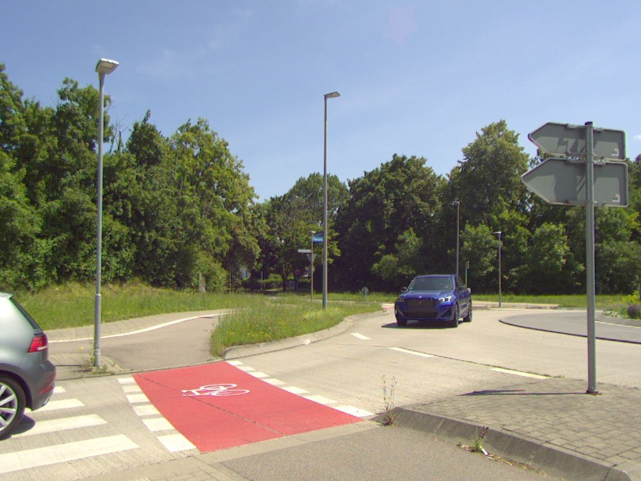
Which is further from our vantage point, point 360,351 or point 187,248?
point 187,248

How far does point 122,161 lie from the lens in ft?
80.2

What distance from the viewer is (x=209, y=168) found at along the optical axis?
4045 centimetres

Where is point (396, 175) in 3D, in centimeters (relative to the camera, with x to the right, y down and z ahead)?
(923, -774, 6568)

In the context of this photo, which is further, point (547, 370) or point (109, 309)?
point (109, 309)

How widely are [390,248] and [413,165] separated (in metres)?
10.6

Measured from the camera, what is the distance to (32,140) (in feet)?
71.0

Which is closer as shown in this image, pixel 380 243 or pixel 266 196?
pixel 380 243

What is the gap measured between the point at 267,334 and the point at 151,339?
9.23 ft

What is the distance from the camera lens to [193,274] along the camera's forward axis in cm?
2910

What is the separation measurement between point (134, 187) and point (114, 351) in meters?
15.9

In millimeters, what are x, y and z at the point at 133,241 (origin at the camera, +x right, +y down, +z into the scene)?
(-9366, 55, 24650)

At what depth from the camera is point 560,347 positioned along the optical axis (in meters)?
10.9

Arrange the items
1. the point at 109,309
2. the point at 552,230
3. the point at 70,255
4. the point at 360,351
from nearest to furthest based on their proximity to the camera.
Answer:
the point at 360,351 < the point at 109,309 < the point at 70,255 < the point at 552,230

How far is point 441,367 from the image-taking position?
8.55 metres

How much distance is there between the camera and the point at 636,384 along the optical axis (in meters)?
7.40

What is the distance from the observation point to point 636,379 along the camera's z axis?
7.53 metres

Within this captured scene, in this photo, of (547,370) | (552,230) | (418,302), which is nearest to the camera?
(547,370)

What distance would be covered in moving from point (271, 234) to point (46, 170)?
44.2 m

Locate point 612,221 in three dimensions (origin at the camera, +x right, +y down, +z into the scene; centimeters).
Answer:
(2794, -163, 5325)

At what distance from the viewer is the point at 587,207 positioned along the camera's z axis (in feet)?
20.2

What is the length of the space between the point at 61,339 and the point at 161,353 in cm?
501

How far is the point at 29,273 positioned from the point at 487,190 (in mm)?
48511
